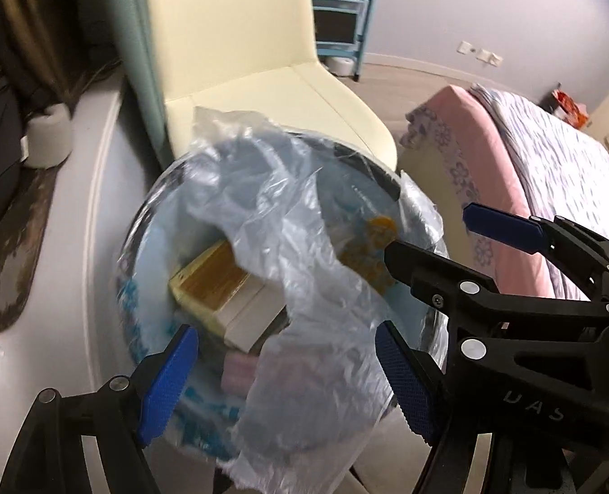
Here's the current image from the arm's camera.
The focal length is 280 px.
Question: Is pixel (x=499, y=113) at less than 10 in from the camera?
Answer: No.

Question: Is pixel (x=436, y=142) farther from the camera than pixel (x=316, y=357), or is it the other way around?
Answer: Pixel (x=436, y=142).

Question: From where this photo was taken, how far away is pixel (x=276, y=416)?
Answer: 5.9 in.

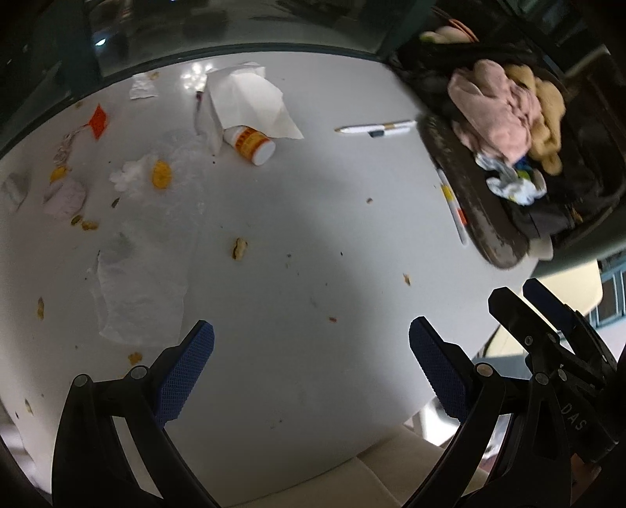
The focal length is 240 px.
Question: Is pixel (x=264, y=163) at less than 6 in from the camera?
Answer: No.

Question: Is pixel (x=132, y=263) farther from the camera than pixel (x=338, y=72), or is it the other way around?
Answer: Pixel (x=338, y=72).

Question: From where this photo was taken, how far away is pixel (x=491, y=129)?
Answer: 14.0 in.

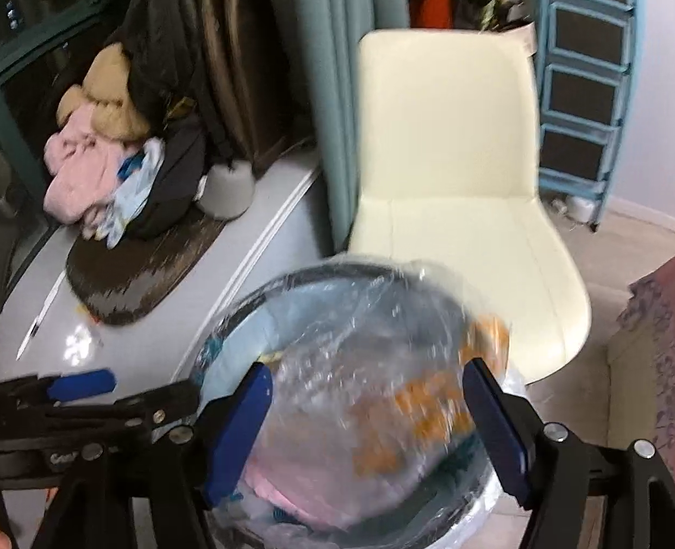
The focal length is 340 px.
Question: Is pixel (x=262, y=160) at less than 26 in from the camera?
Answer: Yes.

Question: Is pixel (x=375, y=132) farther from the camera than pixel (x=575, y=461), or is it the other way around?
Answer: Pixel (x=375, y=132).

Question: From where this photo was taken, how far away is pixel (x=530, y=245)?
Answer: 22.8 in.

